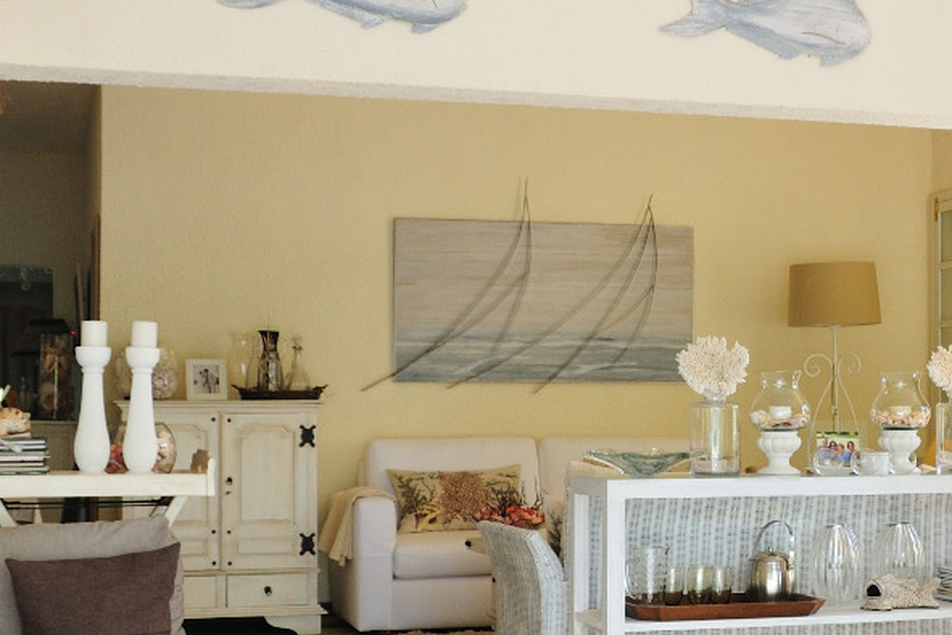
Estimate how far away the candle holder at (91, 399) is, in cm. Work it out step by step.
Edges: (94, 323), (91, 475)
Physical size ≈ 43.7 cm
Apparent size = √((94 − 91)² + (475 − 323)²) = 152 px
Focal length ≈ 1740 px
Depth = focal length × physical size ÷ apparent size = 1740 × 43.7 ÷ 152 = 500.2 cm
